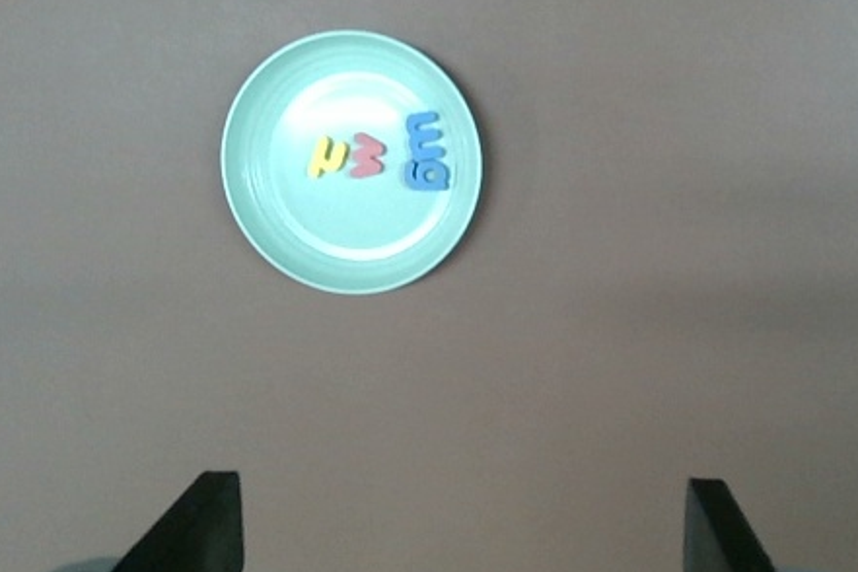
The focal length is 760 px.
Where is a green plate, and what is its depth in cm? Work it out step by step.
Pixel: (353, 164)
Opposite edges: (352, 32), (352, 292)
Span in the image = 292 − 32 = 260 px
Physical span ≈ 19.9 cm
Distance from the camera = focal length × physical span ÷ span in the image = 760 × 19.9 ÷ 260 = 58.2 cm
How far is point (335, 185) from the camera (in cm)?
59.5
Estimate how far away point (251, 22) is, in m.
0.584
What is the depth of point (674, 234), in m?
0.598
